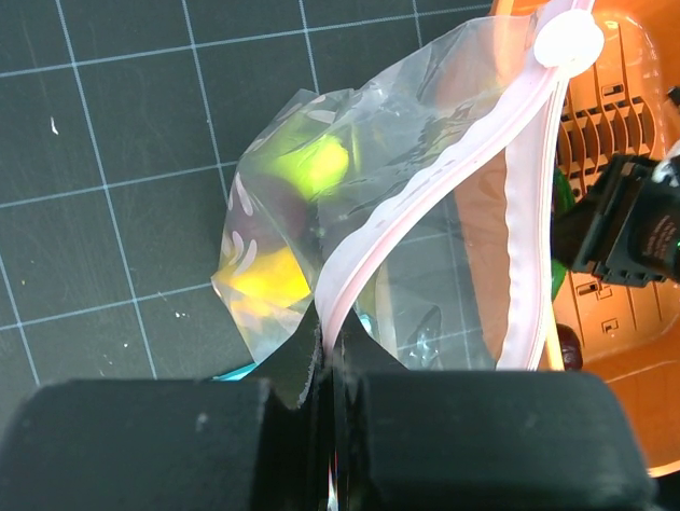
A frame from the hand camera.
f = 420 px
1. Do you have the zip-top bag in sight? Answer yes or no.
yes
